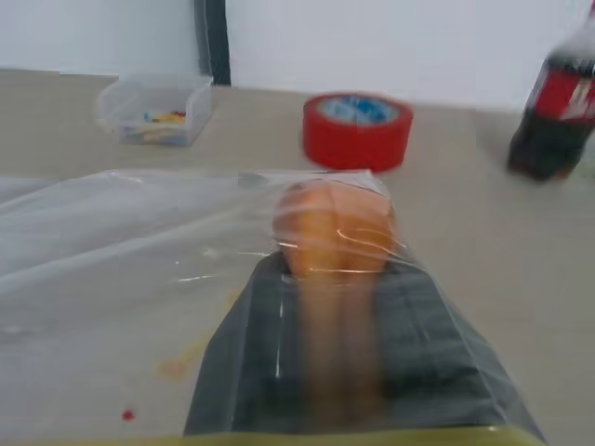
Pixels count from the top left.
I'd like to know which is nearer the camera: the surface at (151, 145) or the surface at (573, 80).
The closer one is the surface at (573, 80).
Find the depth of the surface at (535, 116). I need it in meters.
Close to 0.331 meters.
So how far away from us is the surface at (558, 188) in this picture? I need it in meters.
The camera is 0.353 meters from the surface at (558, 188).
Let me know the depth of the surface at (528, 122). I need it in meters.
0.340 meters or so.
What's the length of the vector from the surface at (573, 80) to the surface at (151, 145)? I need it in meters.
Close to 0.403 meters.
What's the distance to the surface at (532, 145) from the camera position? I need it in meters.
The camera is 0.343 meters from the surface at (532, 145).
distance camera the surface at (386, 120)
I need it in meters.
Estimated at 0.365 meters.
How far does the surface at (532, 145) sit from the surface at (535, 116)? I need it in meters.
About 0.027 meters.
